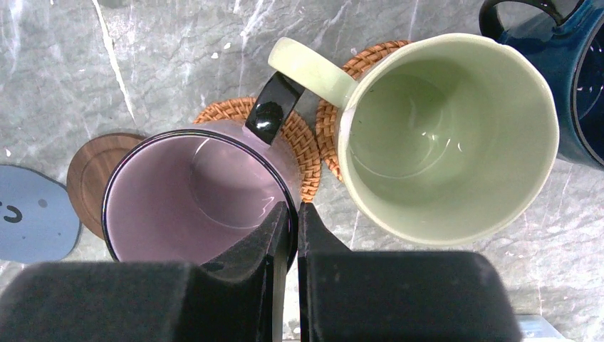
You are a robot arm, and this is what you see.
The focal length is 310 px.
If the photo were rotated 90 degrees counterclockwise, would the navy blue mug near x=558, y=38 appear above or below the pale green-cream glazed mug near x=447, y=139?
Above.
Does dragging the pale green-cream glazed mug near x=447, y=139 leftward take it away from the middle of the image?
No.
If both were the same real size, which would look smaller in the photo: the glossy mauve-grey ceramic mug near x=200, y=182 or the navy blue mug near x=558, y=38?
The glossy mauve-grey ceramic mug.
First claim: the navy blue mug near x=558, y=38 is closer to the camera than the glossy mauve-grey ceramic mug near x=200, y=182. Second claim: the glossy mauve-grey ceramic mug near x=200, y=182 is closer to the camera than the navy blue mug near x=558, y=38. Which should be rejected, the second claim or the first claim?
The second claim.
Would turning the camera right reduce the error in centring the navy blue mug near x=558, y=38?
Yes.
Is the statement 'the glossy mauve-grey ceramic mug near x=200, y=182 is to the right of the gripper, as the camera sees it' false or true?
False.
